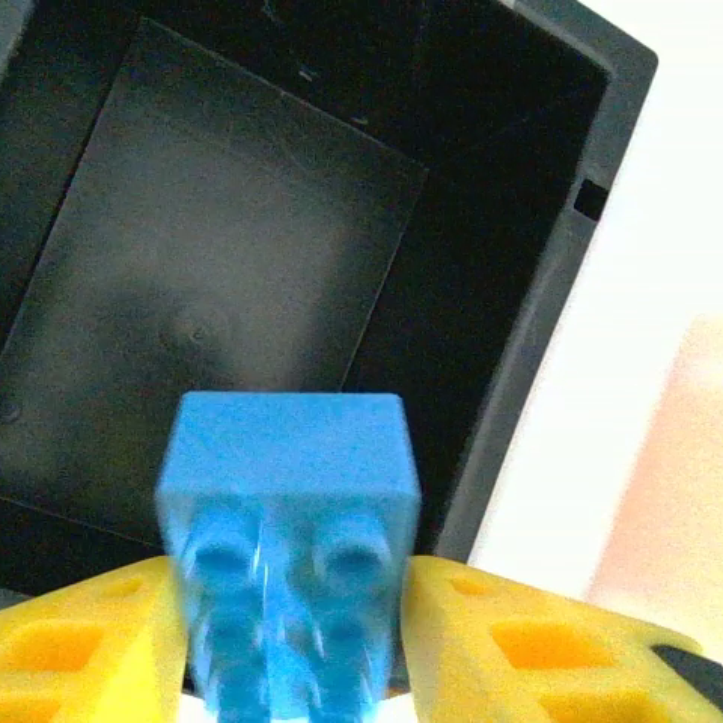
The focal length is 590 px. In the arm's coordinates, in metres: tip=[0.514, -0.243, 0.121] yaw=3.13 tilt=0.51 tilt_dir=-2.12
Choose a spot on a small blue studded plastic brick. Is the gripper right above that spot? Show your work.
Small blue studded plastic brick: at (288, 497)
Spot straight below the gripper: (296, 587)
Offset right in the image ≈ -0.007 m
Offset up in the image ≈ 0.020 m
Image right, in the arm's axes = (cos(yaw), sin(yaw)) = (cos(3.13), sin(3.13)) = (-1.000, 0.012)
Image up, in the arm's axes = (-sin(yaw), cos(yaw)) = (-0.012, -1.000)
Move = offset right · image right + offset up · image up = -0.007 · (-1.000, 0.012) + 0.020 · (-0.012, -1.000) = (0.007, -0.020) m
Goal = tip + move = (0.514, -0.243) + (0.007, -0.020) = (0.521, -0.263) m
Distance to move = √(0.007² + (-0.020)²) = 0.021 m
Lined up (within 0.02 m)? 0.021 ≥ 0.02, so no
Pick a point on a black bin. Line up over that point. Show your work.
Black bin: at (146, 202)
Spot straight below the gripper: (296, 587)
Offset right in the image ≈ -0.019 m
Offset up in the image ≈ 0.080 m
Image right, in the arm's axes = (cos(yaw), sin(yaw)) = (cos(3.13), sin(3.13)) = (-1.000, 0.012)
Image up, in the arm's axes = (-sin(yaw), cos(yaw)) = (-0.012, -1.000)
Move = offset right · image right + offset up · image up = -0.019 · (-1.000, 0.012) + 0.080 · (-0.012, -1.000) = (0.018, -0.080) m
Goal = tip + move = (0.514, -0.243) + (0.018, -0.080) = (0.532, -0.323) m
Distance to move = √(0.018² + (-0.080)²) = 0.082 m
Lined up before the move (within 0.02 m)? 0.082 ≥ 0.02, so no
